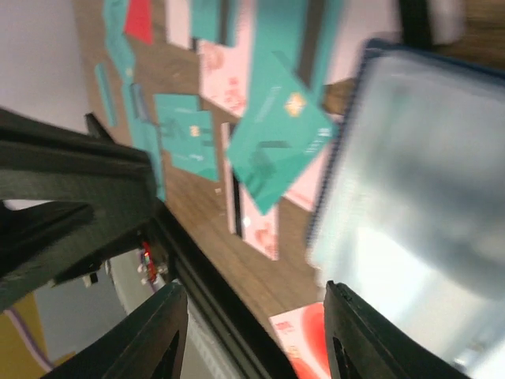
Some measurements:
Where do I need to move, side to side and up and down, to be pointing at the teal card at [281, 133]? A rough figure will do.
=> right 0.01 m and up 0.03 m
How far away along the pointing direction is the teal card at [281, 133] from the gripper fingertips? A rough figure will do.
=> 0.09 m
